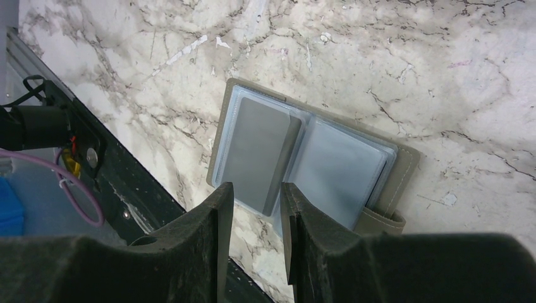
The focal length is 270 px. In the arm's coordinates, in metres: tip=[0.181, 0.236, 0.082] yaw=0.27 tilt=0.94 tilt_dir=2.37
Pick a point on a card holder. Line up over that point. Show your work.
Card holder: pixel (284, 142)
Spot straight below the gripper: (302, 172)
Error right in the image ≈ -0.017 m
Error up in the image ≈ 0.020 m
Image right, in the arm's axes = (cos(yaw), sin(yaw)) = (cos(0.27), sin(0.27)) = (0.964, 0.267)
Image up, in the arm's axes = (-sin(yaw), cos(yaw)) = (-0.267, 0.964)
Move = error right × image right + error up × image up = -0.017 × (0.964, 0.267) + 0.020 × (-0.267, 0.964) = (-0.022, 0.015) m
Target = tip + move = (0.181, 0.236) + (-0.022, 0.015) = (0.159, 0.251) m
Distance to move = √((-0.022)² + 0.015²) = 0.027 m
Lined up before moving (within 0.02 m)? 0.027 ≥ 0.02, so no
